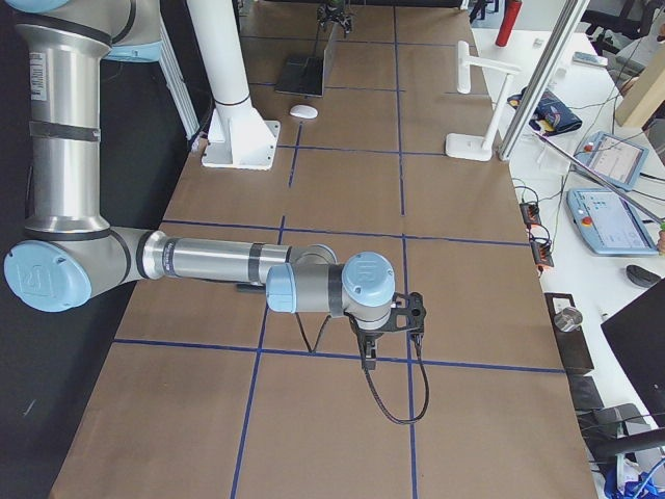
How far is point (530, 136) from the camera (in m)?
1.672
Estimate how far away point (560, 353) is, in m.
1.040
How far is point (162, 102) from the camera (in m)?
1.391
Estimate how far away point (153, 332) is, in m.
1.058
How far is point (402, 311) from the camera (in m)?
0.674
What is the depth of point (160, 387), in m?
0.972
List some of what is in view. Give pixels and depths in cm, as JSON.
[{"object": "white computer mouse", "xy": [302, 111], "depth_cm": 157.7}, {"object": "grey laptop", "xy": [303, 76], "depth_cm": 174.7}, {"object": "red bottle", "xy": [509, 16], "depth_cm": 201.2}, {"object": "dark blue pencil pouch", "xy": [552, 114], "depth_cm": 172.0}, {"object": "aluminium frame post", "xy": [568, 18], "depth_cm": 102.2}, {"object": "black desk mouse", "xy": [643, 278], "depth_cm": 124.6}]
